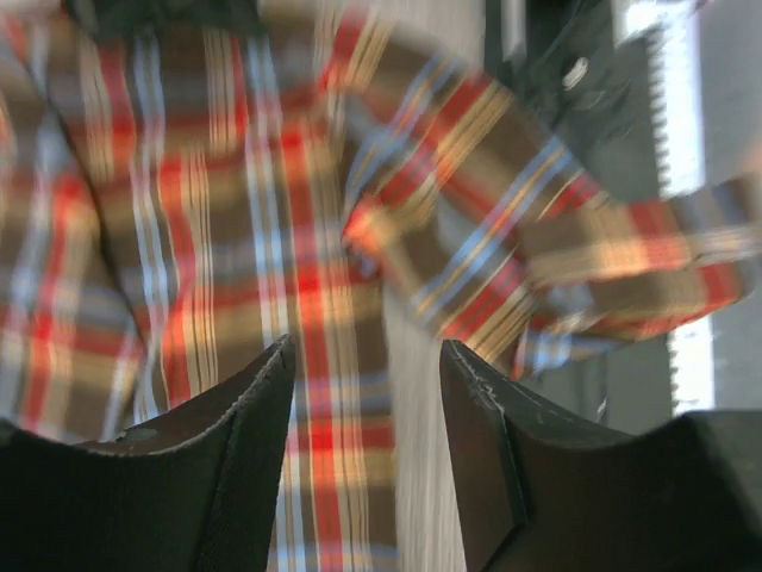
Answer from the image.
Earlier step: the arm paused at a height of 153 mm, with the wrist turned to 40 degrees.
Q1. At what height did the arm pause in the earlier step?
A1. The arm paused at a height of 153 mm.

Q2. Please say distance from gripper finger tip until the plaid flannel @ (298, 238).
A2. approximately 22.2 centimeters

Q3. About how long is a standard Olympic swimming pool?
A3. A standard Olympic swimming pool is 50 metres long.

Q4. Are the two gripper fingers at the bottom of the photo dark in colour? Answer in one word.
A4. Yes

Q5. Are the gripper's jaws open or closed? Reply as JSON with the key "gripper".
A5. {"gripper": "open"}

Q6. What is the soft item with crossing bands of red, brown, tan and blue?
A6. It is a piece of plaid fabric, which looks like a garment such as a shirt.

